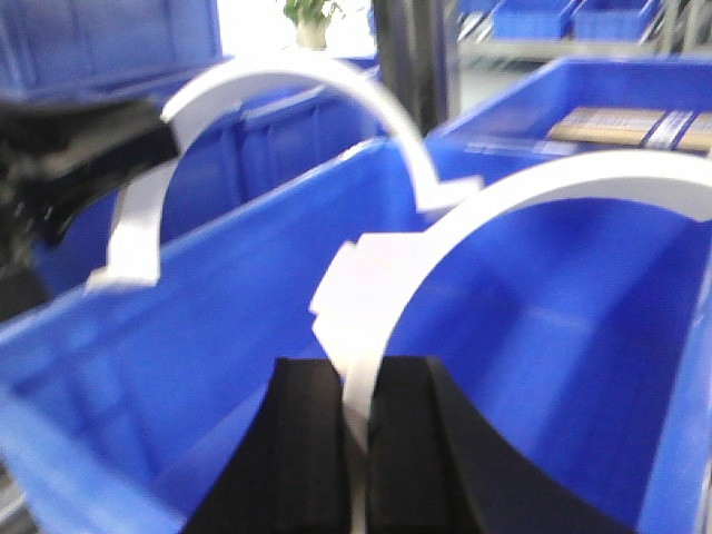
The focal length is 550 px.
Q: Would you say the surface at x=146, y=297 is behind the surface at x=668, y=223, depth-wise, from the camera's view?
A: nope
Q: Can you tell how far the open blue bin at x=224, y=223 is from the camera? Roughly is fine.
A: approximately 41 cm
Q: How much distance separates the camera from the surface at x=533, y=456? Roughly is fine.
A: approximately 40 cm
Q: I want to know how far the surface at x=411, y=220 is from the camera. Roughly is fine.
A: approximately 58 cm
